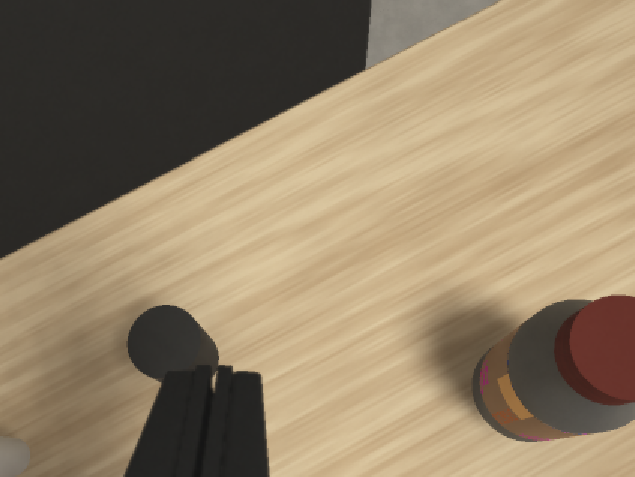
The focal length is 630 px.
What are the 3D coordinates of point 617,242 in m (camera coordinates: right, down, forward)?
(0.133, 0.002, 0.293)

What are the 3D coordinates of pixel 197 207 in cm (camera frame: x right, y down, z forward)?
(-5.8, -1.5, 30.3)

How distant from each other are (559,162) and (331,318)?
13.0cm

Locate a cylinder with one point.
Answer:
(170, 342)

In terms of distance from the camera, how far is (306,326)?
0.924 ft

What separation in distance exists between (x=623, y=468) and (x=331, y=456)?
0.385ft

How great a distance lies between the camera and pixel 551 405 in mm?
199

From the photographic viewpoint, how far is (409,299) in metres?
0.285

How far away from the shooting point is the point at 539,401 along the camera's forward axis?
202 millimetres

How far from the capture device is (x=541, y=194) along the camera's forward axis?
11.89 inches

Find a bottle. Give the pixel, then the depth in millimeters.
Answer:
(578, 369), 179 millimeters

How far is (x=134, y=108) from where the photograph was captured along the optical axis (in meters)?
0.826

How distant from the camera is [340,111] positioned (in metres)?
0.320

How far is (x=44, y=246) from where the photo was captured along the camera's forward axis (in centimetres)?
29.7
